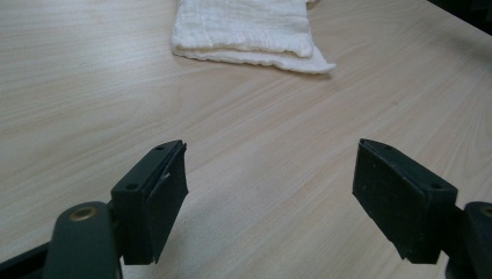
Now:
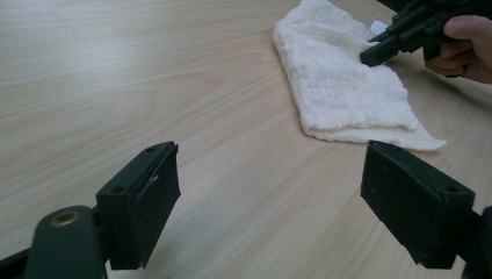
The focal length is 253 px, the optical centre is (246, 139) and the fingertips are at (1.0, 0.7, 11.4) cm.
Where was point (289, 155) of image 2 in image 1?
[316, 153]
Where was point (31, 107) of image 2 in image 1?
[68, 101]
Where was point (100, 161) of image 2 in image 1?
[129, 154]
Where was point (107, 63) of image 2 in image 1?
[136, 58]
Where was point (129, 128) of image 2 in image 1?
[157, 123]
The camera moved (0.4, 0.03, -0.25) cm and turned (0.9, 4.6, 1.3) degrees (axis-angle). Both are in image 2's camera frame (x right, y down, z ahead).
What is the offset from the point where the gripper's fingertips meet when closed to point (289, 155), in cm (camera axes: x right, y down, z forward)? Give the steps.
Match in image 1: (316, 153)
Lens distortion: small
With the camera's turn undone = (316, 153) rotated by (-0.9, -4.6, -1.3) degrees = (295, 155)
Shift in x = 295 - 289 = 6 px, too small to triangulate
Estimated depth ~ 18.3 cm
Right of the camera = (x - centre x) * depth / focal length = (289 - 246) * 18.3 / 253 = 3.1 cm
Down from the camera = (y - centre y) * depth / focal length = (155 - 139) * 18.3 / 253 = 1.2 cm
From the fingertips = (right, down, depth) - fingertips = (3.1, 1.2, 18.3) - (1.0, 0.7, 11.4) = (2.1, 0.5, 6.9) cm
Would the fingertips close on that exact spot? no
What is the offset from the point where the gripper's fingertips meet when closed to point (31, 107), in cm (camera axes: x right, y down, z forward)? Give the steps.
Match in image 1: (68, 101)
Lens distortion: small
With the camera's turn undone = (68, 101) rotated by (-0.9, -4.6, -1.3) degrees = (35, 107)
Shift in x = 35 - 31 = 4 px, too small to triangulate
Estimated depth ~ 14.8 cm
Right of the camera = (x - centre x) * depth / focal length = (31 - 246) * 14.8 / 253 = -12.6 cm
Down from the camera = (y - centre y) * depth / focal length = (107 - 139) * 14.8 / 253 = -1.9 cm
From the fingertips = (right, down, depth) - fingertips = (-12.6, -1.9, 14.8) - (1.0, 0.7, 11.4) = (-13.6, -2.6, 3.4) cm
Would the fingertips close on that exact spot? no
